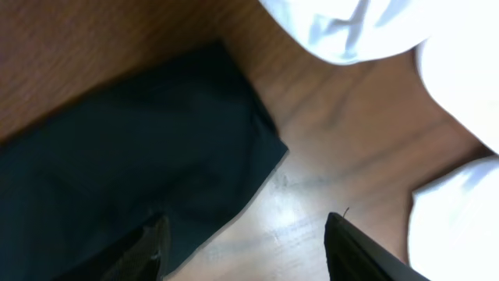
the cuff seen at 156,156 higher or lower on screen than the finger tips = Higher.
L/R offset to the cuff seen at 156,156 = Left: 2 in.
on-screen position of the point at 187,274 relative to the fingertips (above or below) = Below.
